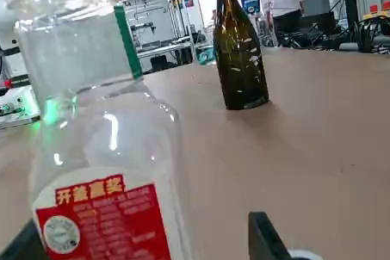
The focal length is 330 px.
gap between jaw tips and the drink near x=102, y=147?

7.7 centimeters in a straight line.

